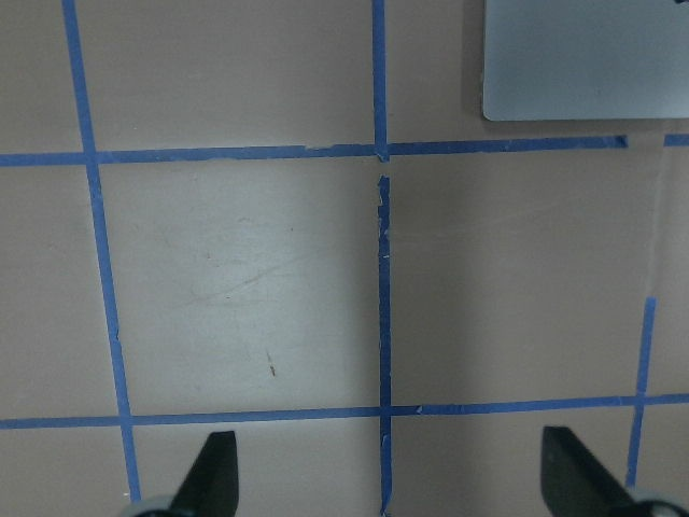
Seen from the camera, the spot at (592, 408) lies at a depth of 472mm.
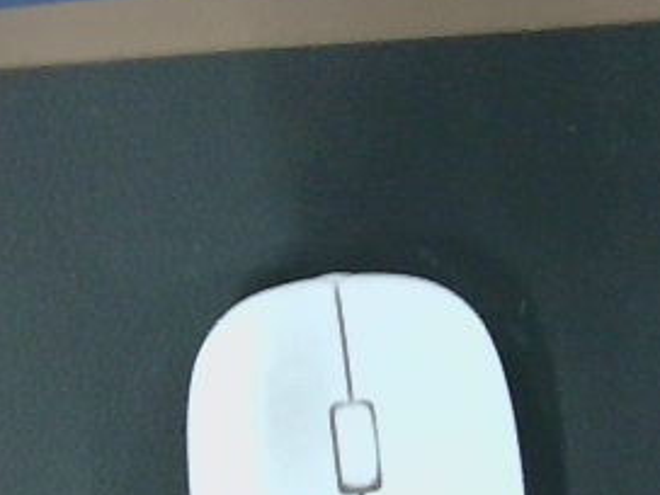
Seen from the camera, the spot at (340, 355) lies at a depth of 188mm.
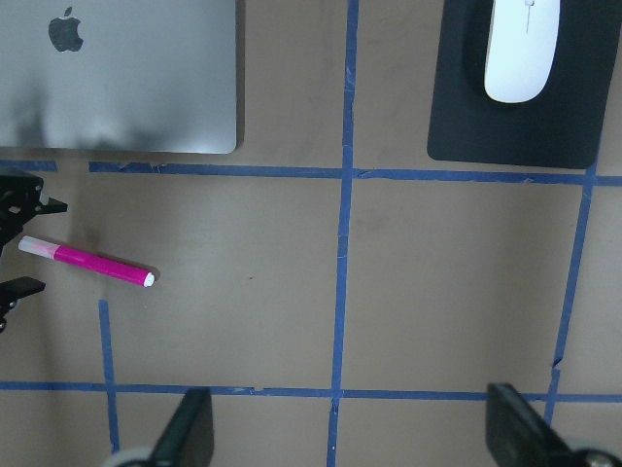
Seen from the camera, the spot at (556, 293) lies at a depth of 467mm.
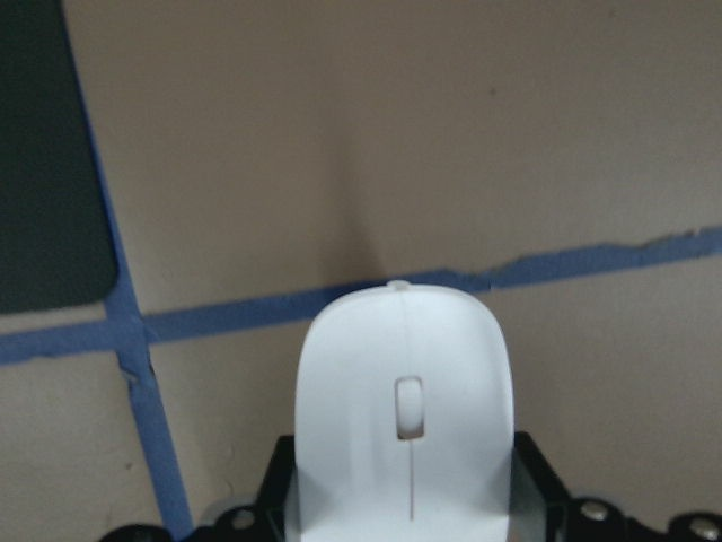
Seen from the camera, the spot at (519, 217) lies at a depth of 165mm.
